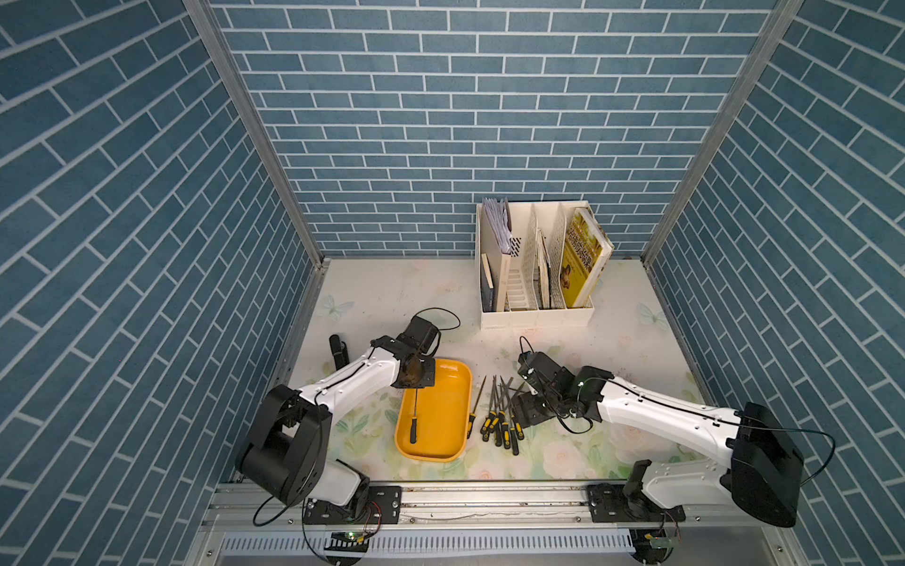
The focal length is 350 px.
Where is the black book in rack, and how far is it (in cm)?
(489, 295), 93.3 cm
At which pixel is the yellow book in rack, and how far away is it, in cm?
(588, 250), 94.1 cm
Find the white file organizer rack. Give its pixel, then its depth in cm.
(532, 270), 103.2 cm
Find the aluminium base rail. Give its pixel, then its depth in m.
(534, 518), 0.741 m
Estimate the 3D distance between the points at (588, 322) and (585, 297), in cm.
8.0
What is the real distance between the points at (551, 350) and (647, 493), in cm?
42.9
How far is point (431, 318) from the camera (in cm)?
107.8
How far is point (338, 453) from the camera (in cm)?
82.0
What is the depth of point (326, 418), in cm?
44.0
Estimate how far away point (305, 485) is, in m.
0.445
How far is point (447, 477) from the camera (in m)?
0.791
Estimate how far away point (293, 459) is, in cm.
44.3
